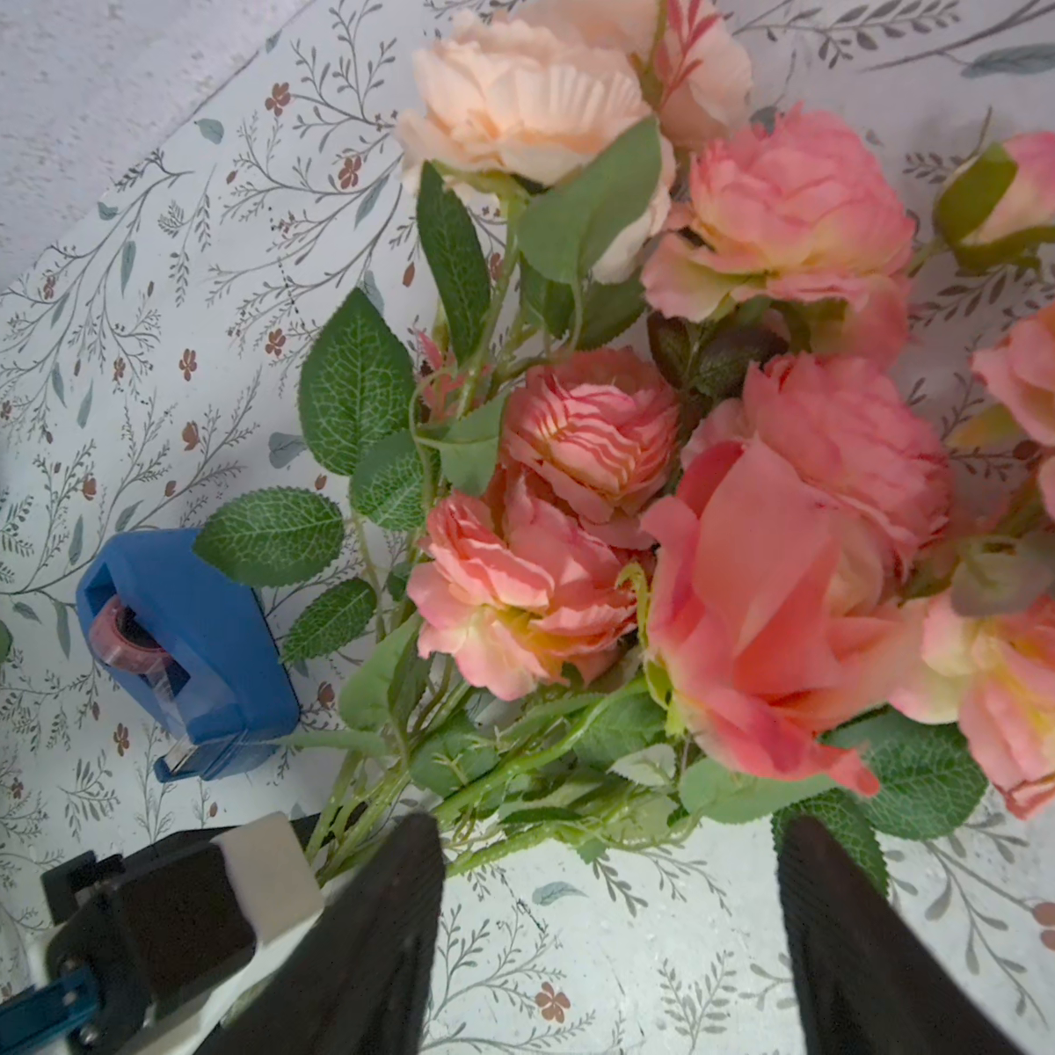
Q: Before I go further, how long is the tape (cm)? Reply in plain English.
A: Somewhere around 12.4 cm.
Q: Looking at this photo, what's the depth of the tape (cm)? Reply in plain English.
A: The camera is 27.2 cm from the tape.
